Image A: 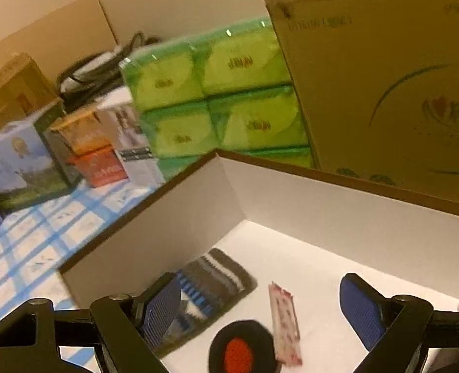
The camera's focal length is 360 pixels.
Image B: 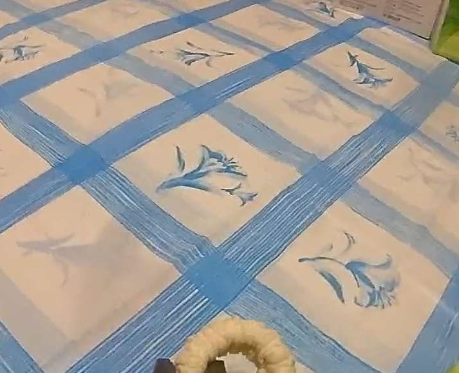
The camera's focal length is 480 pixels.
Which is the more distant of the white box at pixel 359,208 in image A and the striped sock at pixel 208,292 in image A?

Between the white box at pixel 359,208 in image A and the striped sock at pixel 208,292 in image A, the object deeper in the scene is the striped sock.

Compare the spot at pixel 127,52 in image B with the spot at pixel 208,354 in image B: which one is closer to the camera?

Of the spot at pixel 208,354 in image B and the spot at pixel 127,52 in image B, the one nearer the lens is the spot at pixel 208,354 in image B.

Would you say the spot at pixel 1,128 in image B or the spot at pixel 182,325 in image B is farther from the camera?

For the spot at pixel 1,128 in image B versus the spot at pixel 182,325 in image B, the deeper object is the spot at pixel 1,128 in image B.

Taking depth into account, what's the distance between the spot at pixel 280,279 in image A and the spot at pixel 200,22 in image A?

The straight-line distance between the spot at pixel 280,279 in image A and the spot at pixel 200,22 in image A is 115.3 centimeters.

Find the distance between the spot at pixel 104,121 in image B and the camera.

Measured from the camera, the spot at pixel 104,121 in image B is 33.6 centimeters away.

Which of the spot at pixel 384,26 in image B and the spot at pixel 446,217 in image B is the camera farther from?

Between the spot at pixel 446,217 in image B and the spot at pixel 384,26 in image B, the one that lies farther from the camera is the spot at pixel 384,26 in image B.

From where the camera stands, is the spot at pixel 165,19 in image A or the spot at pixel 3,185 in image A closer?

Between the spot at pixel 165,19 in image A and the spot at pixel 3,185 in image A, the lens is nearest to the spot at pixel 3,185 in image A.

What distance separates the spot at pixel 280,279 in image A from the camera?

The camera sees the spot at pixel 280,279 in image A at a depth of 40.4 centimeters.

